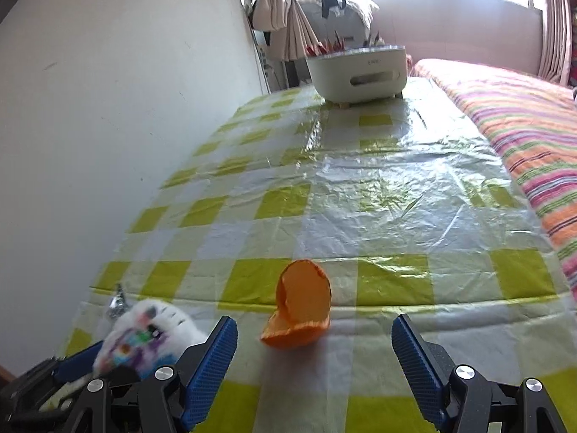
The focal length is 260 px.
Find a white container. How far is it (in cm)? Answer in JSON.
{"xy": [358, 73], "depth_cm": 40.5}
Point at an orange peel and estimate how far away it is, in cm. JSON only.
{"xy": [301, 313], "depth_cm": 15.2}
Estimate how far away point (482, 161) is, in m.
0.27
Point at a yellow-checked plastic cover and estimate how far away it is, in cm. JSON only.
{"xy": [354, 198], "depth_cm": 26.1}
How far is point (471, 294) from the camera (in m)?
0.16
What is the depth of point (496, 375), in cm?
12.0
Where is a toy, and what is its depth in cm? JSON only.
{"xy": [151, 334], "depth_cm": 14.2}
